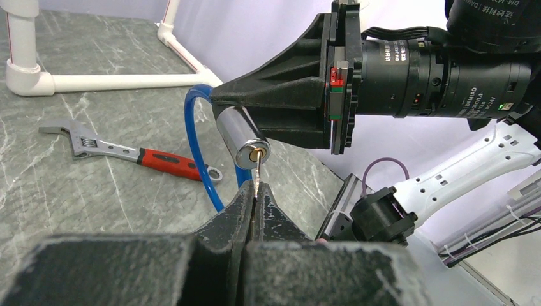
> the red-handled wrench seen at [88, 146] vs the chrome cylinder seen at [245, 139], which is further away
Between the red-handled wrench seen at [88, 146] and the chrome cylinder seen at [245, 139], the more distant from the lens is the red-handled wrench.
> How wide must the gripper open to fit around the chrome cylinder seen at [245, 139] in inches?
Measured across, the chrome cylinder seen at [245, 139] comes to 0.9 inches.
